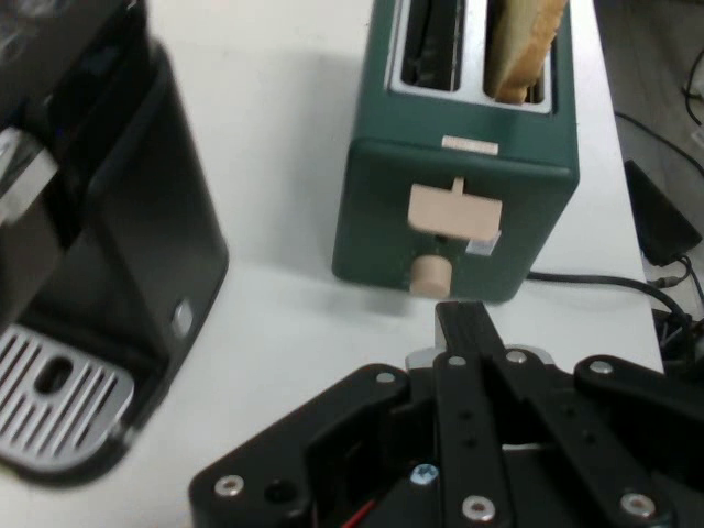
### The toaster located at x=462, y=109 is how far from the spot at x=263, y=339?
approx. 199 mm

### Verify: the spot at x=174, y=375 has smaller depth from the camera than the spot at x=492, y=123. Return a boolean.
false

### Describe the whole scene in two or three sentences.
A dark green toaster with a beige lever and knob sits on a white tabletop, with a slice of bread sticking out of one slot. To the left is a black machine with a slotted metal drip tray, which looks like a coffee machine. A black gripper reaches in from the bottom of the view, and some cables can be seen on the right beyond the table's edge.

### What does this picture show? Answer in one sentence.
A black robot gripper is in front of a green toaster with a slice of bread in it, with a black coffee machine to the left on a white table.

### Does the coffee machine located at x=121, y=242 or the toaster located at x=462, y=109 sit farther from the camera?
the toaster

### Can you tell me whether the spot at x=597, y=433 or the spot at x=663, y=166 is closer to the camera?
the spot at x=597, y=433

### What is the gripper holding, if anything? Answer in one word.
Nothing

